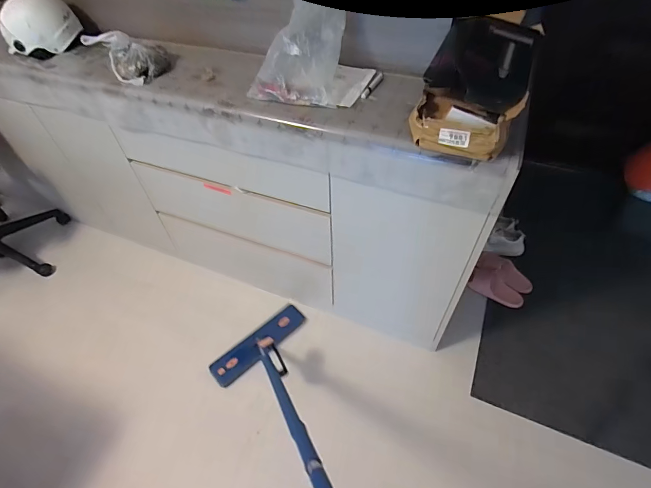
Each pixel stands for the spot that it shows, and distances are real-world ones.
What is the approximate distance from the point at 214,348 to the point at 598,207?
1.751 m

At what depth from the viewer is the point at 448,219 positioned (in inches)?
53.45

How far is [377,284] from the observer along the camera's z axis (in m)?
1.525

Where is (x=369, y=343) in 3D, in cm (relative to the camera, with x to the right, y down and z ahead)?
(17.7, 40.4, 148.7)

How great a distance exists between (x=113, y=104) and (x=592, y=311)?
75.65 inches

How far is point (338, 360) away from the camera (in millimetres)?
1484

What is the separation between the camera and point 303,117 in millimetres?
879

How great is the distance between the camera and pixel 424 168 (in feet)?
2.669

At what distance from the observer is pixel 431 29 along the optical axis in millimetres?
933

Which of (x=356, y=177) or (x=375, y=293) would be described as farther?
(x=375, y=293)

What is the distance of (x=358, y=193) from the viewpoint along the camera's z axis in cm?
149.6

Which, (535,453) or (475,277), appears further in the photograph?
(475,277)

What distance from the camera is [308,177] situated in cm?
144.9

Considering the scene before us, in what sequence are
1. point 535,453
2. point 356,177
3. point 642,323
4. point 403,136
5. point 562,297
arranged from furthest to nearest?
point 562,297, point 642,323, point 535,453, point 356,177, point 403,136

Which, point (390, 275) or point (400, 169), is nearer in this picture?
point (400, 169)

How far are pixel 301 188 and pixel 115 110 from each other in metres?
0.689

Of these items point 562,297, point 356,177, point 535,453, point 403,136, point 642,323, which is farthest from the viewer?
point 562,297

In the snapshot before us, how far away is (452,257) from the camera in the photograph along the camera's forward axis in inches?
54.63

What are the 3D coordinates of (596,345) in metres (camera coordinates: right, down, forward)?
(1.064, 0.400, 1.484)

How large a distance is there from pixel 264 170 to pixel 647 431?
1635 mm

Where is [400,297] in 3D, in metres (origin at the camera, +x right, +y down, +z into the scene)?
(0.301, 0.214, 1.490)

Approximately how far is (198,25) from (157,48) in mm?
339

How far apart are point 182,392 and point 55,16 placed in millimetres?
1405
